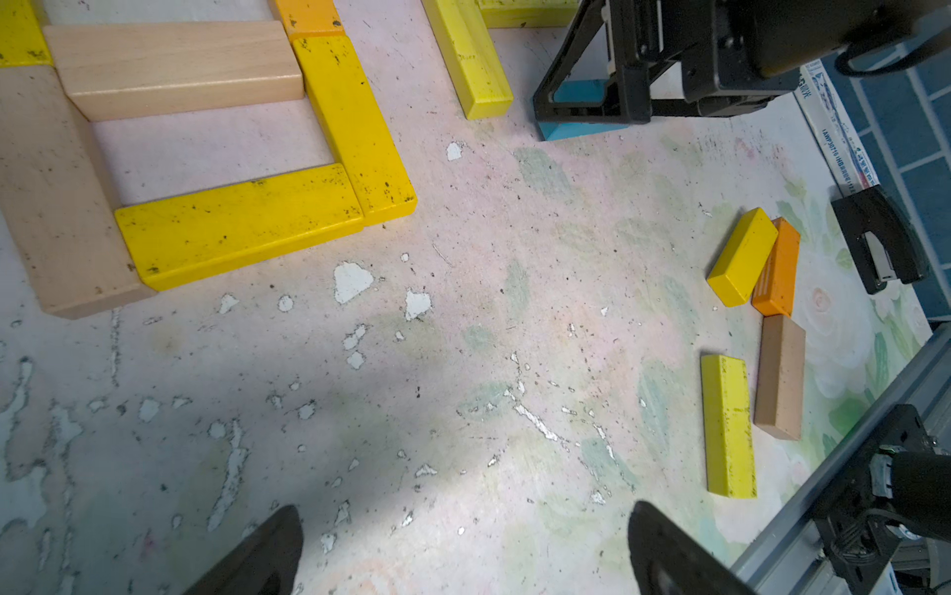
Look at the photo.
Input: I need to center on the yellow plank at (x=193, y=236). Shift left or right?
Output: left
Input: Measured only along the gripper's pointing direction, how far away from the fingertips is the yellow plank at (x=193, y=236)?
Output: 0.072 m
Input: how far is the yellow plank at (x=193, y=236) off the gripper line vertically in the hand cam
Output: up by 0.055 m
